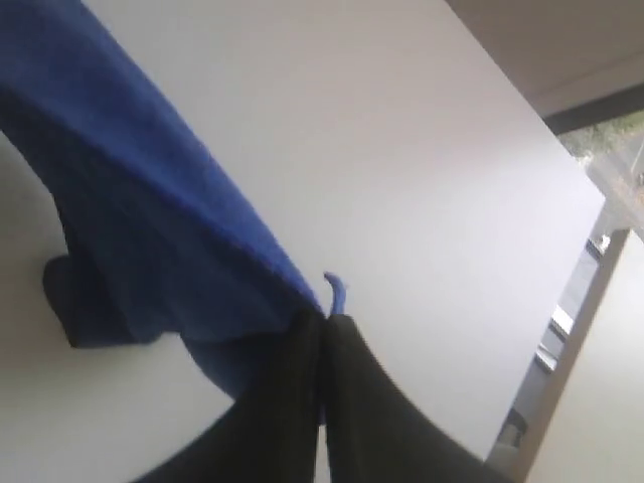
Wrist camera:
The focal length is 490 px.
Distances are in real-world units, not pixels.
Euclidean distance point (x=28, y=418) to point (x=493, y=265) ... 17.1 inches
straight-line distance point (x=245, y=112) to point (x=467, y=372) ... 12.9 inches
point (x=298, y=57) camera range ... 17.9 inches
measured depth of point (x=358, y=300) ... 17.5 inches
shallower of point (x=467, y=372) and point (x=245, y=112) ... point (x=245, y=112)
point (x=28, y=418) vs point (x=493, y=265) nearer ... point (x=28, y=418)
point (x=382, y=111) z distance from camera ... 19.4 inches
